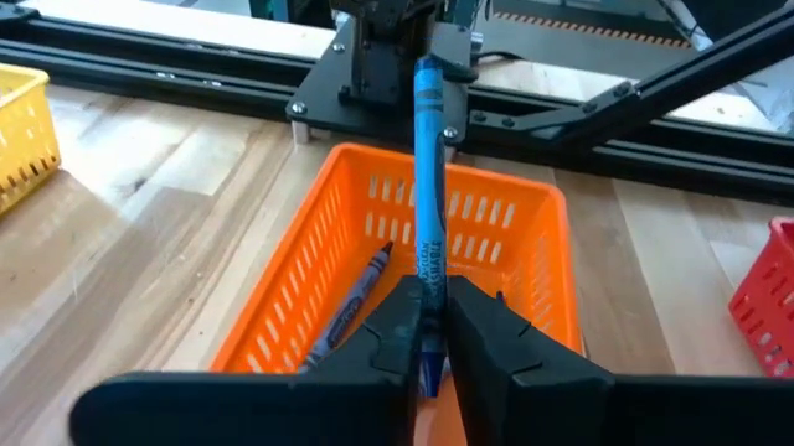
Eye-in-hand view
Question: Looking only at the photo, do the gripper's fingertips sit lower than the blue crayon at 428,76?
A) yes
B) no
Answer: A) yes

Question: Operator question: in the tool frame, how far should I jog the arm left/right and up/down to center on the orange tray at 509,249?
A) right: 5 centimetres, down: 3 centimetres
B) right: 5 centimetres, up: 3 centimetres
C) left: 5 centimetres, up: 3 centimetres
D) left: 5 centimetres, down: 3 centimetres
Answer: A) right: 5 centimetres, down: 3 centimetres

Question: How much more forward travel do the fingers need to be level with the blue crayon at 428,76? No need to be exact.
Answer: 2 centimetres.

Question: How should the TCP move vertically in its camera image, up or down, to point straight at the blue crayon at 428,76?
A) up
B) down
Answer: A) up

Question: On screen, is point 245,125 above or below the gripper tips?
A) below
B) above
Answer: B) above

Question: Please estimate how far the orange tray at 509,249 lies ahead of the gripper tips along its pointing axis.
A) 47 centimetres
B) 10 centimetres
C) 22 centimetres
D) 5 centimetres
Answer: B) 10 centimetres

